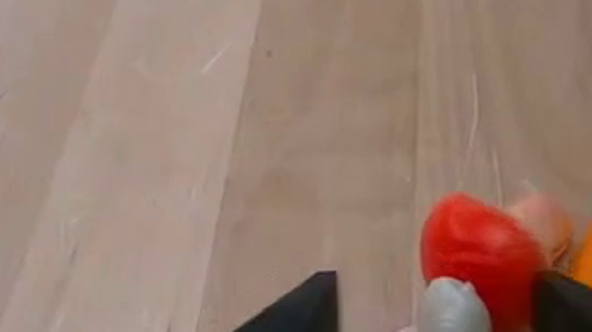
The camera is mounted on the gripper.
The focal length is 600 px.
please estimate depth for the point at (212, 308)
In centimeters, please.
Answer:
13.6
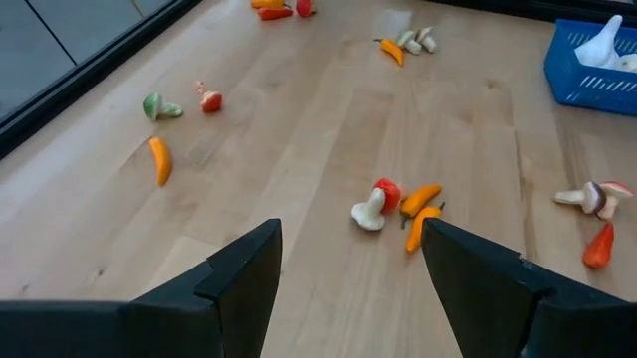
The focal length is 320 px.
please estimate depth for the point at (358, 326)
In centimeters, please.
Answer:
22.9
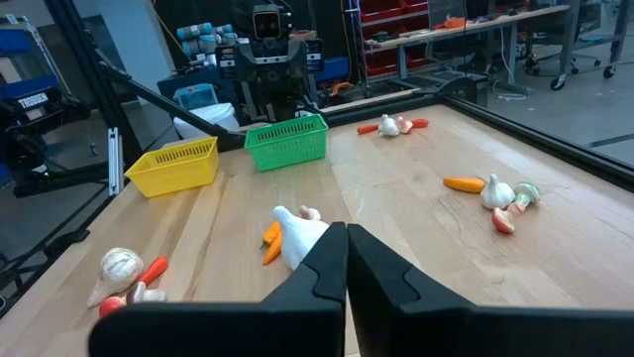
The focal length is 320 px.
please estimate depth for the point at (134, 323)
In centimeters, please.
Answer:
3.5
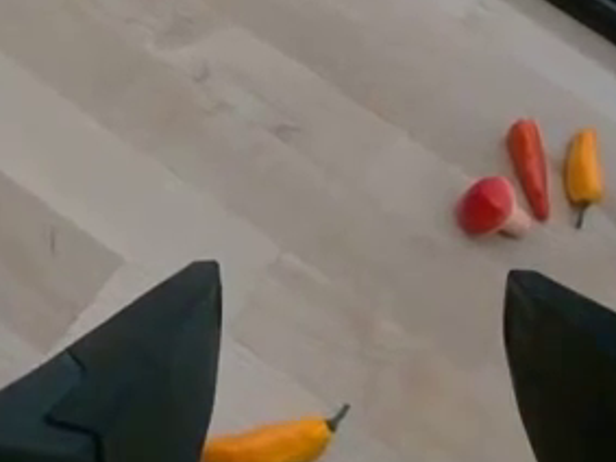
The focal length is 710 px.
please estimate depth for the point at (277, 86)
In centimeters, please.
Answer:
35.4
